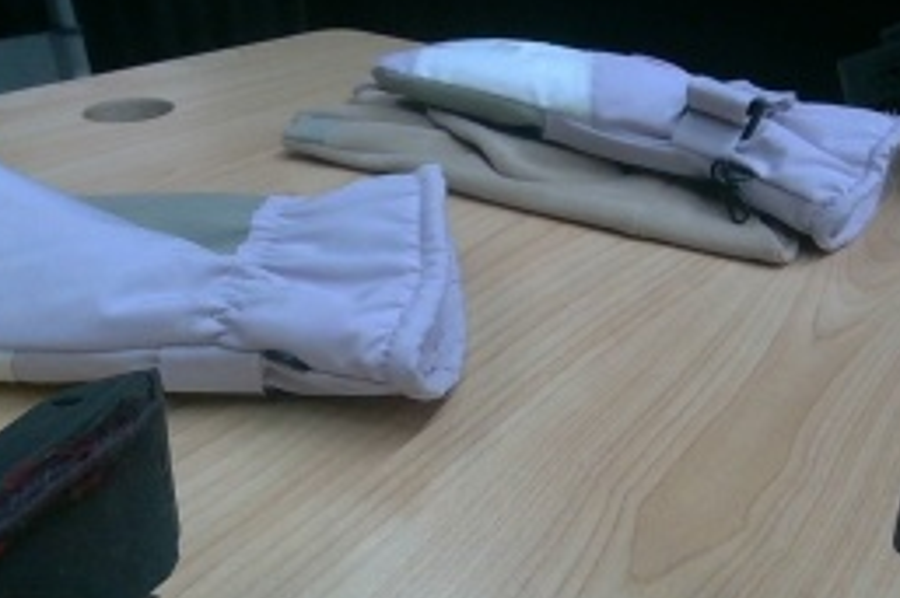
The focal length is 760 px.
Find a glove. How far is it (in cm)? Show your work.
Position in the image: (621, 106)
Endpoints: (375, 69), (880, 186)
Size in pixels = √((880 − 375)² + (186 − 69)²) = 518 px
Real size ≈ 23.1 cm
Distance from the camera = focal length × real size / size in pixels = 760 × 23.1 / 518 = 33.9 cm
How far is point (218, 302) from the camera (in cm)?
19.4
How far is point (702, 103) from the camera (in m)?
0.31
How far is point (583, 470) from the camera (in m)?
0.19
